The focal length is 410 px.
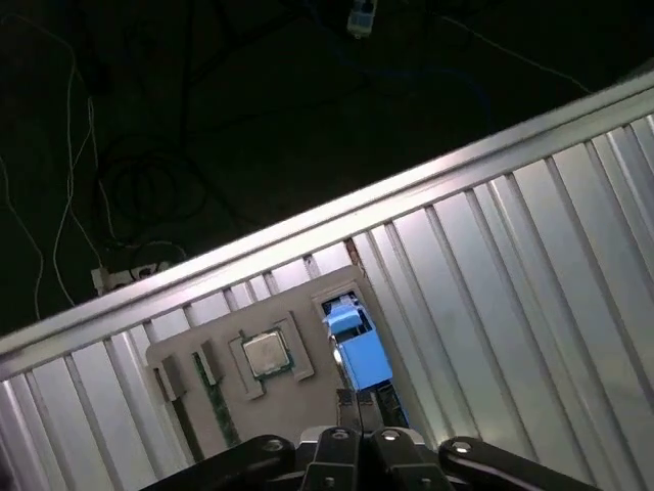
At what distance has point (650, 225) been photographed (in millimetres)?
367

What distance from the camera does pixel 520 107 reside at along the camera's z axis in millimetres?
1222

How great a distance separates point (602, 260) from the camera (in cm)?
36.7

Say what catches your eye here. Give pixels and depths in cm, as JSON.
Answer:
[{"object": "memory stick", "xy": [209, 393], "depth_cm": 33.5}, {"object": "ribbed aluminium tabletop", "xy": [511, 255], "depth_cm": 36.8}, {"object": "disk", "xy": [358, 344], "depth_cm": 20.9}, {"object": "processor chip", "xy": [267, 354], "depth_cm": 34.7}, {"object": "grey holder plate", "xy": [316, 297], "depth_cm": 33.3}]

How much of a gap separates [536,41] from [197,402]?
4.561 feet

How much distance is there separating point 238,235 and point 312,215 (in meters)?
0.881

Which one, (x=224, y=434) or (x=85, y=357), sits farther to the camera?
(x=85, y=357)

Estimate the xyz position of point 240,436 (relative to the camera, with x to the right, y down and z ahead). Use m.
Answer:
(-0.077, 0.165, 0.357)

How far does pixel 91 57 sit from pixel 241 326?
1.281 metres

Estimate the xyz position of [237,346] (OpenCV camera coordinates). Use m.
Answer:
(-0.078, 0.083, 0.351)

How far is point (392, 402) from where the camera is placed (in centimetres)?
21.2

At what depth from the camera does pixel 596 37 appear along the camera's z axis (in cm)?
122.7

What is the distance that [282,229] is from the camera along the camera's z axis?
0.370 metres

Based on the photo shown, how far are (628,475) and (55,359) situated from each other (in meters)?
0.531

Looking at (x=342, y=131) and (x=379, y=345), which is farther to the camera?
(x=342, y=131)

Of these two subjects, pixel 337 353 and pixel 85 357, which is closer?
pixel 337 353

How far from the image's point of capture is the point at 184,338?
361mm

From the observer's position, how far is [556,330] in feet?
1.199
